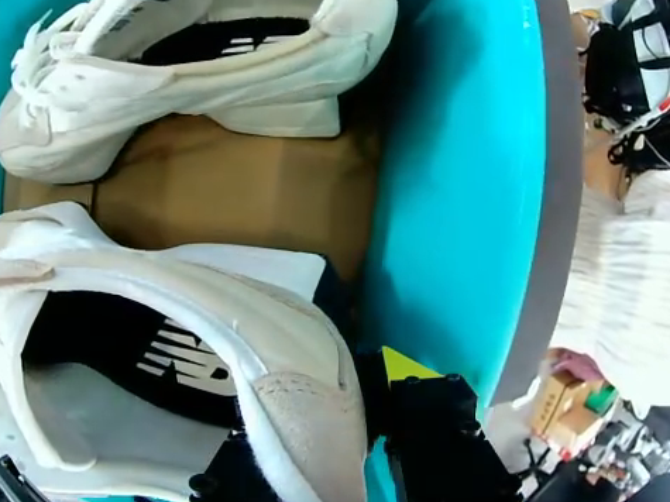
Question: How far does the spot at pixel [217, 332] lie from the point of view of this shot? Give it in centimeters. Use a full sentence.
Answer: The z-distance from the camera to the spot at pixel [217, 332] is 7.1 cm.

Question: Guess how far the spot at pixel [542, 320] is from the lens. Give it in centimeters. Use a full sentence.
Answer: Relative to the camera, the spot at pixel [542, 320] sits at a depth of 25.7 cm.

Question: What's the distance to the spot at pixel [553, 323] from the camera position? Give it in centimeters. Use a full sentence.
Answer: Along the camera's viewing axis, the spot at pixel [553, 323] is 26.2 cm out.

Question: Can you see whether the spot at pixel [460, 405] or the spot at pixel [309, 66] is farther from the camera? Use a full sentence.
Answer: Between the spot at pixel [460, 405] and the spot at pixel [309, 66], the object deeper in the scene is the spot at pixel [309, 66].

Question: how much farther is the spot at pixel [538, 435] compared to the spot at pixel [563, 435]
Give it in centimeters. Use a full sentence.
Answer: From the viewpoint, the spot at pixel [538, 435] is farther than the spot at pixel [563, 435] by approximately 18.4 cm.

